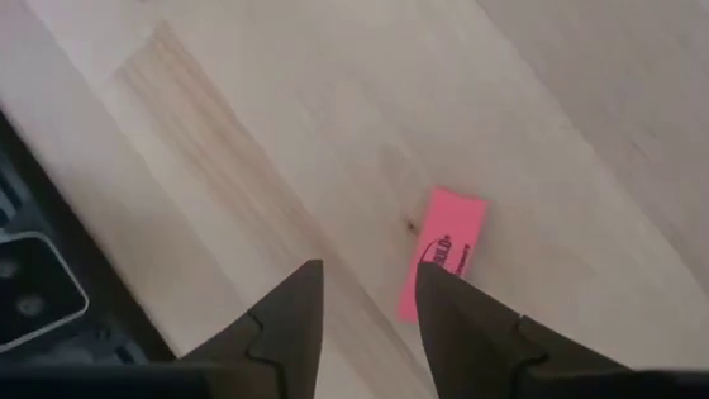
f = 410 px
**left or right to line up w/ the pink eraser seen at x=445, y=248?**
right

